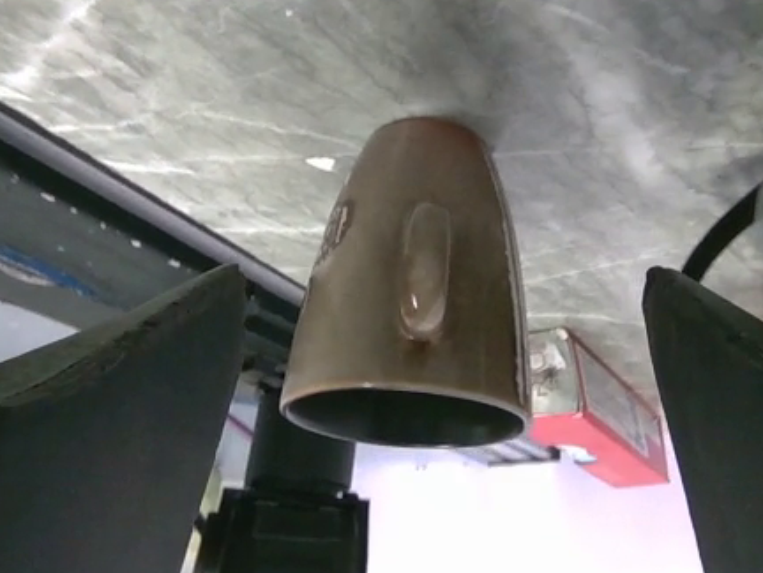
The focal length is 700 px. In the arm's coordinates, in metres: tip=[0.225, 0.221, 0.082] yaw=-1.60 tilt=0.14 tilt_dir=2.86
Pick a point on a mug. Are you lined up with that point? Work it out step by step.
Mug: pixel (410, 306)
Spot straight below the gripper: (460, 46)
Error right in the picture ≈ -0.009 m
Error up in the picture ≈ -0.012 m
Picture right, in the arm's axes = (cos(yaw), sin(yaw)) = (cos(-1.60), sin(-1.60)) = (-0.029, -1.000)
Picture up, in the arm's axes = (-sin(yaw), cos(yaw)) = (1.000, -0.029)
Move = error right * picture right + error up * picture up = -0.009 * (-0.029, -1.000) + (-0.012) * (1.000, -0.029) = (-0.012, 0.009) m
Target = tip + move = (0.225, 0.221) + (-0.012, 0.009) = (0.213, 0.230) m
Length of the move = sqrt((-0.012)^2 + 0.009^2) = 0.015 m
Lined up (within 0.02 m)? 0.015 < 0.02, so yes
